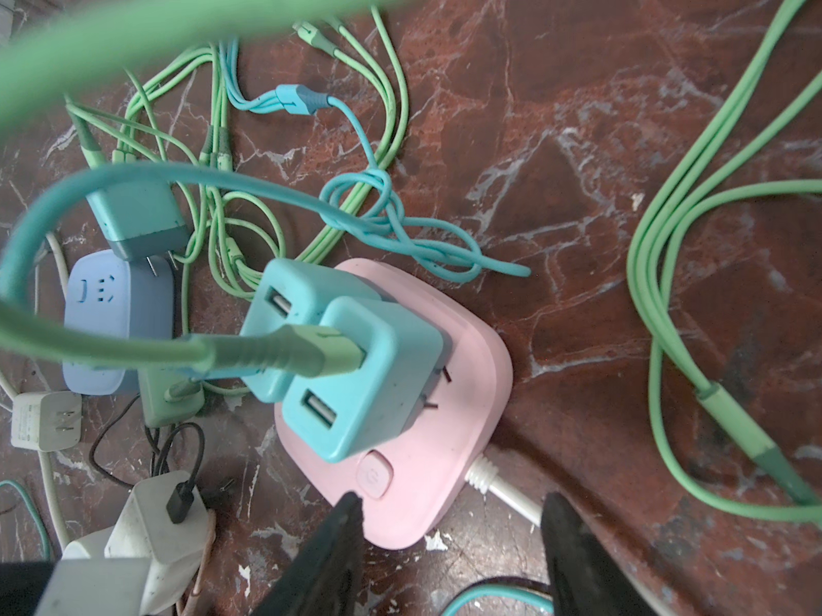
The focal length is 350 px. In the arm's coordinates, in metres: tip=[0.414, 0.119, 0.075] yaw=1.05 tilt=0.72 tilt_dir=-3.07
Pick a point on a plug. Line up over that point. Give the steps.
Plug: at (48, 411)
Where the gripper would land: (508, 448)
Offset right in the picture ≈ -0.392 m
Offset up in the picture ≈ -0.008 m, after correcting for the viewing angle (in raw pixels, the point is above the landing spot)
Picture right, in the arm's axes = (cos(yaw), sin(yaw)) = (cos(1.05), sin(1.05)) = (0.498, 0.867)
Picture up, in the arm's axes = (-sin(yaw), cos(yaw)) = (-0.867, 0.498)
Move = offset right · picture right + offset up · picture up = -0.392 · (0.498, 0.867) + (-0.008) · (-0.867, 0.498) = (-0.188, -0.344) m
Goal = tip + move = (0.414, 0.119) + (-0.188, -0.344) = (0.226, -0.225) m
Length of the move = √((-0.188)² + (-0.344)²) = 0.392 m
Lined up before the move (within 0.02 m)? 0.392 ≥ 0.02, so no
